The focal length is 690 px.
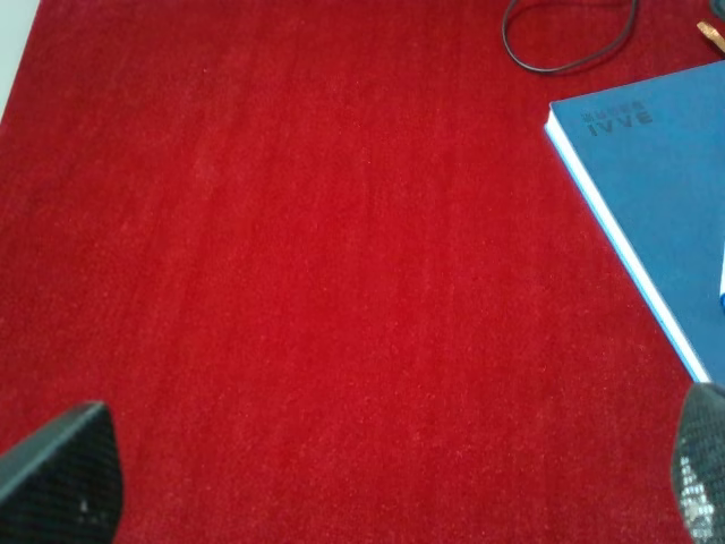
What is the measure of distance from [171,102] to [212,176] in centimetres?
7.3

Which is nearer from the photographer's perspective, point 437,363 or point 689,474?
point 689,474

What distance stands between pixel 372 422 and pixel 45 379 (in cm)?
17.8

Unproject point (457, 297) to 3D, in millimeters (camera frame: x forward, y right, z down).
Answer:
(389, 54, 16)

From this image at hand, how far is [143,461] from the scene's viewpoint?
35.0 centimetres

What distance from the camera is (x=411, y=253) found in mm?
405

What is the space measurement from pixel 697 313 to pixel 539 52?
0.216 meters

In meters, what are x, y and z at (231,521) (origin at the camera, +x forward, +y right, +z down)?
(0.334, -0.063, 0.122)

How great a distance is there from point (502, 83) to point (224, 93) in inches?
7.45

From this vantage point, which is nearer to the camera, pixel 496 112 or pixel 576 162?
pixel 576 162

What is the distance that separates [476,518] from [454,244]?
154mm

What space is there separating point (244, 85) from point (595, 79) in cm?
23.8

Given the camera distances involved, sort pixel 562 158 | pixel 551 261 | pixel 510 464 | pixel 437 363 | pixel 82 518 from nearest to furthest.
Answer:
pixel 82 518 < pixel 510 464 < pixel 437 363 < pixel 551 261 < pixel 562 158

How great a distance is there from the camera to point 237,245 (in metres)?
0.413

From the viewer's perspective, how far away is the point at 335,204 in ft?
1.394

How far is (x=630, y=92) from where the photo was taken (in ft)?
1.420

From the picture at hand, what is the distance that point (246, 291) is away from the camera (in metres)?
0.396

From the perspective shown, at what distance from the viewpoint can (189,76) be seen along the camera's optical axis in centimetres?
48.5

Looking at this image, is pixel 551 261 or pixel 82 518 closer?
pixel 82 518

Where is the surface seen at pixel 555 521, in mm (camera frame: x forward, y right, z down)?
(327, 91, 119)

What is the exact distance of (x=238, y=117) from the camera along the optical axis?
0.464 m

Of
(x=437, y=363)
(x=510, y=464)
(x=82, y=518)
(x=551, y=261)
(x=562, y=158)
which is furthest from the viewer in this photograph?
(x=562, y=158)

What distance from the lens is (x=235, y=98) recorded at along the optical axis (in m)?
0.473
